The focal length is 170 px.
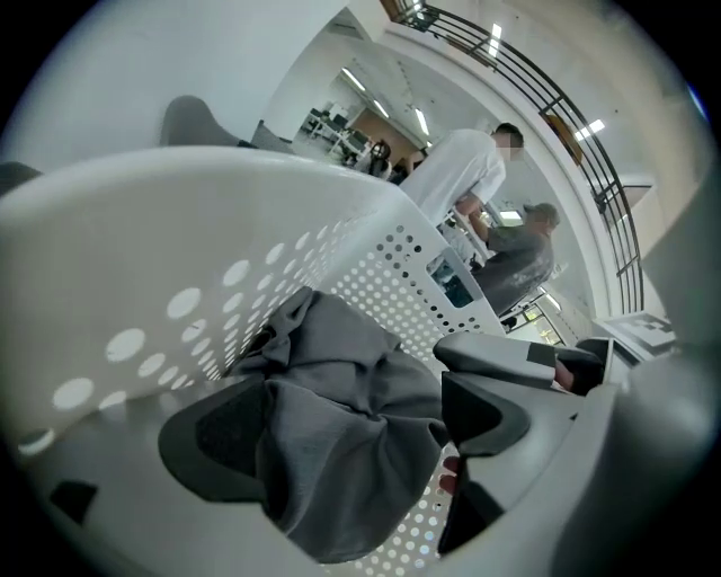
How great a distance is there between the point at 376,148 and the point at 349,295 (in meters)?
1.53

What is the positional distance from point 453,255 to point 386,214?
0.09m

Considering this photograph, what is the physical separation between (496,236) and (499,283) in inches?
11.91

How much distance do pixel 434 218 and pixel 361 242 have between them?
0.89 meters

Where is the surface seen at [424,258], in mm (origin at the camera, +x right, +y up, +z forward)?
(74, 37, 186)

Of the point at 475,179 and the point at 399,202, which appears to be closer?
the point at 399,202

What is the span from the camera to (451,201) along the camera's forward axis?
31.72 inches

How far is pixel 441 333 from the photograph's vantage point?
0.22 m

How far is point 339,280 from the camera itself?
0.23 meters

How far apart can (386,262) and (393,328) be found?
0.10 metres

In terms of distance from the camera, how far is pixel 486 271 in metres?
0.98

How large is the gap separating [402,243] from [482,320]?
0.478 feet

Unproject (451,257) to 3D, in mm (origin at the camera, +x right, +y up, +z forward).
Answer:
(103, 37, 176)

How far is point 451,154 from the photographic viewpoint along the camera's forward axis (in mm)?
702

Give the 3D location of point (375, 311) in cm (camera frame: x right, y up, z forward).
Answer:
(2.3, -3.0, 23.8)

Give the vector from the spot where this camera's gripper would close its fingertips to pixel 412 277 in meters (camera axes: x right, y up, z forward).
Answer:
(0.057, 0.069, 0.090)

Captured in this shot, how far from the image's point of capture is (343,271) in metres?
0.23

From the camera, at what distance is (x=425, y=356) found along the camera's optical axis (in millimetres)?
243

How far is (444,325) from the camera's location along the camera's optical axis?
214mm

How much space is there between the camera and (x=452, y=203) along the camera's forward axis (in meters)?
0.81

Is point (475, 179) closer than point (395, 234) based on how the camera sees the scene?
No

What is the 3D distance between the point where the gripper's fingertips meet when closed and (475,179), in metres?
1.02
